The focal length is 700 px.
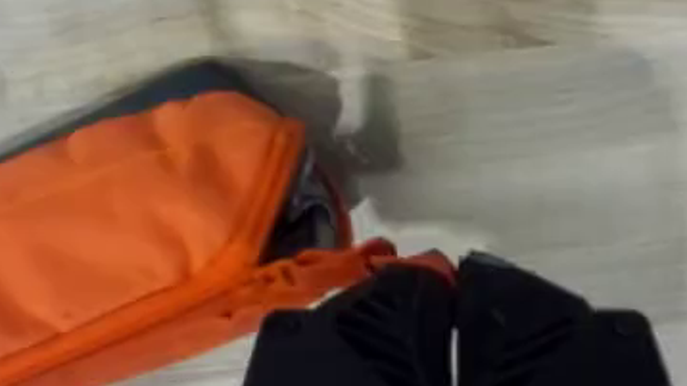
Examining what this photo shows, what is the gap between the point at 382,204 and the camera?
0.956 feet

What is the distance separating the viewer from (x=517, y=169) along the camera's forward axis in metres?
0.28

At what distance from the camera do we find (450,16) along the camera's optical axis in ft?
0.85

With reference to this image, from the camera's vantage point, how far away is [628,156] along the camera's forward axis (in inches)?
10.82

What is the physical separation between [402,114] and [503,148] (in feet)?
0.14

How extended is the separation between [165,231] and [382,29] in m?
0.11

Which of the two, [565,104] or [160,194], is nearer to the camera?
[160,194]

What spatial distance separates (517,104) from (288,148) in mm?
94

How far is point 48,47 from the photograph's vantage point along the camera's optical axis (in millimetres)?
275

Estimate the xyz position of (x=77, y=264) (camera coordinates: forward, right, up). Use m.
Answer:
(0.226, -0.079, -0.022)

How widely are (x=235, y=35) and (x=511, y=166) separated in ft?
0.38

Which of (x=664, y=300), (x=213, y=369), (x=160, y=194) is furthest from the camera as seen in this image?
(x=213, y=369)

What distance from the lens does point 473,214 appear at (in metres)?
0.29

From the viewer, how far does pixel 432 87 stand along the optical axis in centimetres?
27.0

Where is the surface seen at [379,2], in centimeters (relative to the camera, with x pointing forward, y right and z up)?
(25.9, 1.3, 6.9)

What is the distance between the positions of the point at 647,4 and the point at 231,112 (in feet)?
0.51

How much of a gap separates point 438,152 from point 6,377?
0.539ft

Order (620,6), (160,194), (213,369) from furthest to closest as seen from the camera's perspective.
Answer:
(213,369)
(620,6)
(160,194)

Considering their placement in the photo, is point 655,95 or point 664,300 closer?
point 655,95

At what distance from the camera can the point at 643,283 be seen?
29.8 centimetres

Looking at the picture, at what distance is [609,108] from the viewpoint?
0.27 m

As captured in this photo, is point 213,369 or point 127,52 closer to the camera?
point 127,52

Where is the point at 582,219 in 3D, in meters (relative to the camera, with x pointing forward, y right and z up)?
(0.287, 0.101, -0.011)
